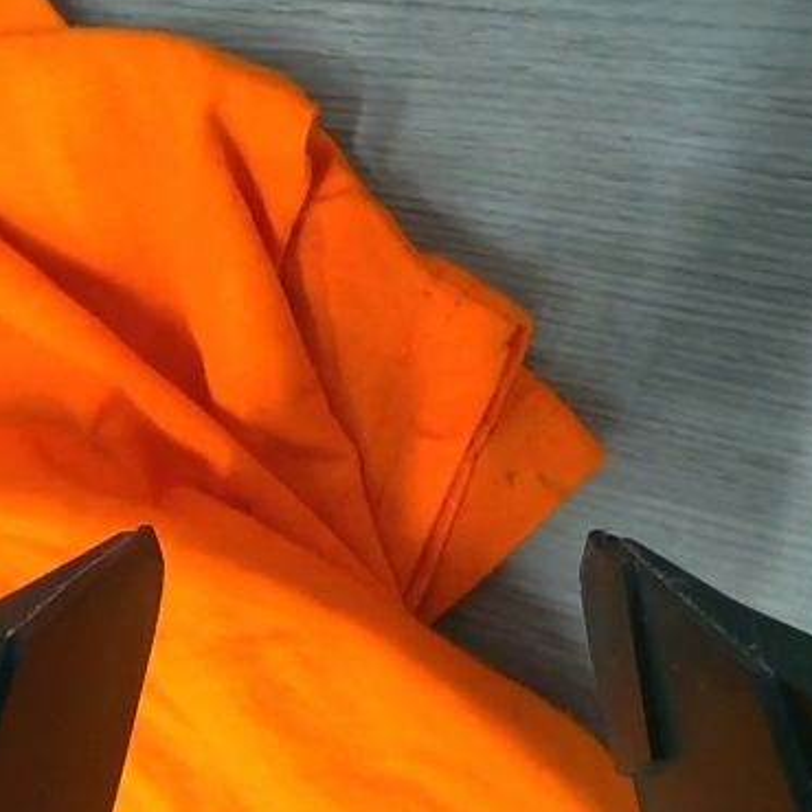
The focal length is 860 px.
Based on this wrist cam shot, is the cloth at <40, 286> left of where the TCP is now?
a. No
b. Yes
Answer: b.
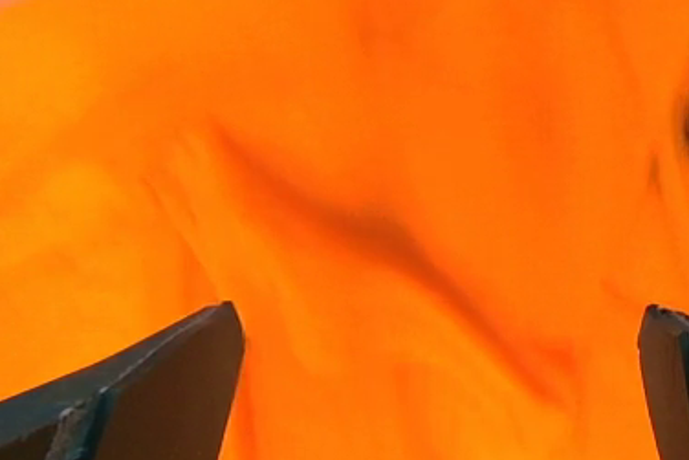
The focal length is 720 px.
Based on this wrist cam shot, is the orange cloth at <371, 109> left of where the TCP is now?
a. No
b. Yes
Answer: b.
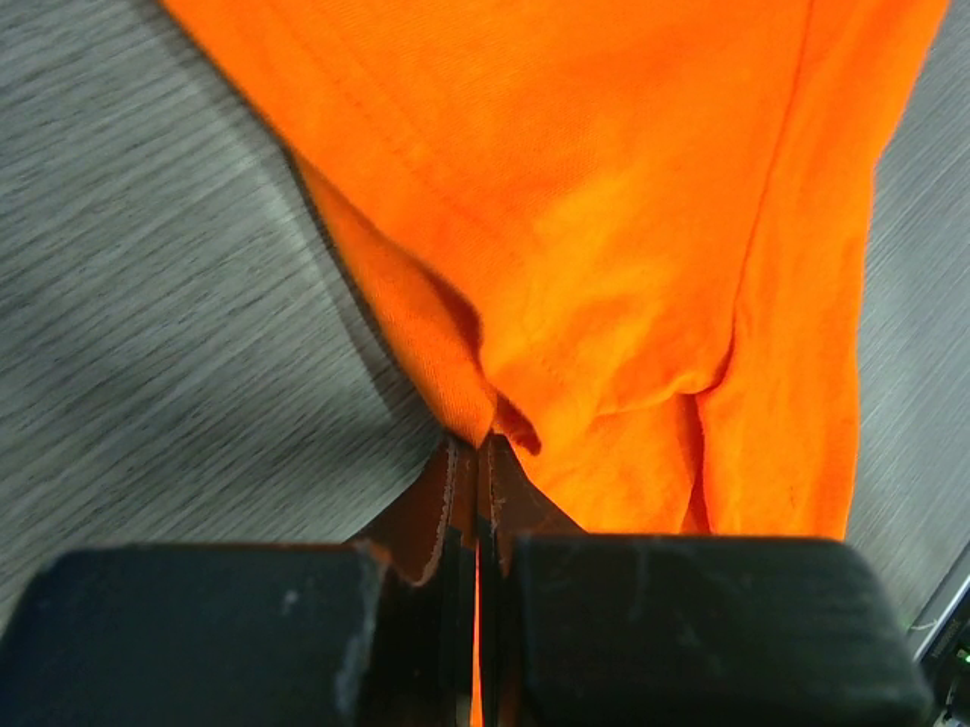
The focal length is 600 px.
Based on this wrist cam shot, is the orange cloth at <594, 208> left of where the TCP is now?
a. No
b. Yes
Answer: a.
